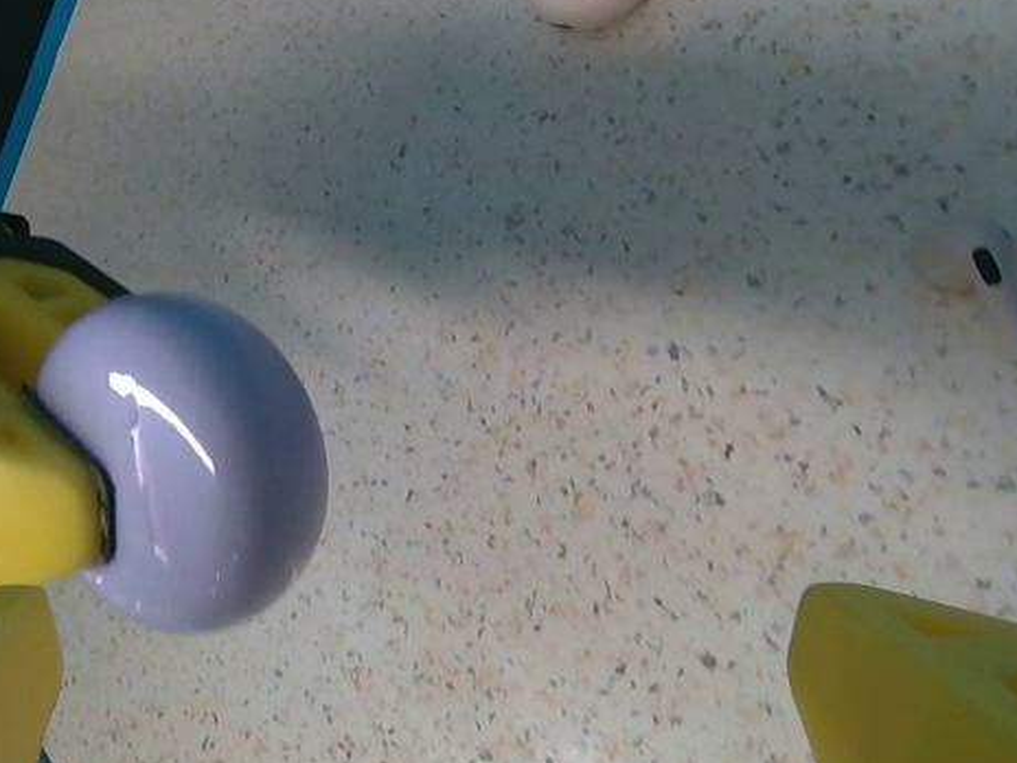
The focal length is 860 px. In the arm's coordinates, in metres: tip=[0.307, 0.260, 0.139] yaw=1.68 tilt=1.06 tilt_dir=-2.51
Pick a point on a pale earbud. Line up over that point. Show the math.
Pale earbud: at (963, 255)
Spot straight below the gripper: (826, 640)
Gap right in the picture: about 0.045 m
Gap up in the picture: about 0.071 m
Picture right, in the arm's axes = (cos(yaw), sin(yaw)) = (cos(1.68), sin(1.68)) = (-0.109, 0.994)
Picture up, in the arm's axes = (-sin(yaw), cos(yaw)) = (-0.994, -0.109)
Move = gap right * picture right + gap up * picture up = 0.045 * (-0.109, 0.994) + 0.071 * (-0.994, -0.109) = (-0.075, 0.037) m
Target = tip + move = (0.307, 0.260) + (-0.075, 0.037) = (0.232, 0.297) m
Length of the move = sqrt((-0.075)^2 + 0.037^2) = 0.084 m
Lined up before moving (within 0.02 m)? 0.084 >= 0.02, so no
